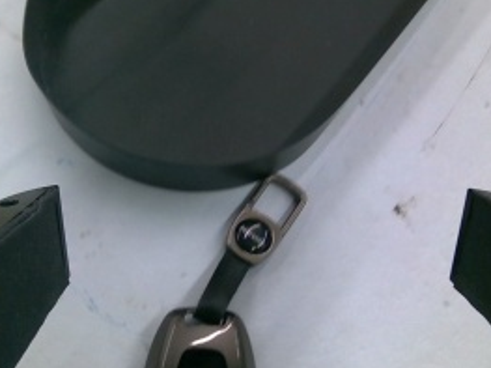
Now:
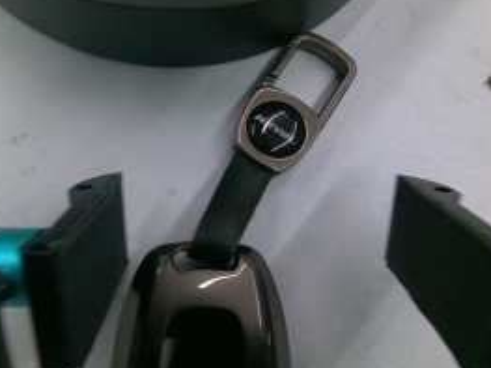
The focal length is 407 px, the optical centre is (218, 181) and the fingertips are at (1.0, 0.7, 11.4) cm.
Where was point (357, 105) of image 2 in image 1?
[308, 221]
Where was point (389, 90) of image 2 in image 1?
[329, 212]
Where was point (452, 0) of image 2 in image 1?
[371, 154]
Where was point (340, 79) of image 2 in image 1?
[296, 203]
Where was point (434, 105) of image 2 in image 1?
[359, 223]
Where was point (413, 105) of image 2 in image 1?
[345, 222]
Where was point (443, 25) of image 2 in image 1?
[365, 170]
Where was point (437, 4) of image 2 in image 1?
[362, 156]
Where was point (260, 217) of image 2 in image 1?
[241, 294]
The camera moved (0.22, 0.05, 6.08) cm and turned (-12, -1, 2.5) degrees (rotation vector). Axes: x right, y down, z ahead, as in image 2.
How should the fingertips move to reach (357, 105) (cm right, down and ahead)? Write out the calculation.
Match in image 1: (308, 221)
Lens distortion: small
Without the rotation = (308, 221) rotated by (12, 1, -2.5) degrees = (316, 131)
Shift in x = 316 - 357 = -41 px
Pixels from centre = 316 - 218 = 98 px
Depth = (focal length * move right - pixels from centre * move ahead) / shift = (407 * 0.22 - 98 * 6.08) / (-41) = (89.54 - 595.84) / (-41) = -506.3 / (-41) = 12.3 cm
Right of the camera = (x - centre x) * depth / focal length = (357 - 218) * 12.3 / 407 = 4.2 cm
Down from the camera = (y - centre y) * depth / focal length = (105 - 181) * 12.3 / 407 = -2.3 cm
Offset = (right, down, depth) - fingertips = (4.2, -2.3, 12.3) - (1.0, 0.7, 11.4) = (3.2, -3.0, 0.9) cm
Is that point where the fingertips would close? no
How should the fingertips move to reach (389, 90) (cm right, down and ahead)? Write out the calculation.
Match in image 1: (329, 212)
Lens distortion: small
Without the rotation = (329, 212) rotated by (12, 1, -2.5) degrees = (337, 121)
Shift in x = 337 - 389 = -52 px
Pixels from centre = 337 - 218 = 119 px
Depth = (focal length * move right - pixels from centre * move ahead) / shift = (407 * 0.22 - 119 * 6.08) / (-52) = (89.54 - 723.52) / (-52) = -633.98 / (-52) = 12.2 cm
Right of the camera = (x - centre x) * depth / focal length = (389 - 218) * 12.2 / 407 = 5.1 cm
Down from the camera = (y - centre y) * depth / focal length = (90 - 181) * 12.2 / 407 = -2.7 cm
Offset = (right, down, depth) - fingertips = (5.1, -2.7, 12.2) - (1.0, 0.7, 11.4) = (4.1, -3.4, 0.8) cm
Is that point where the fingertips would close? no
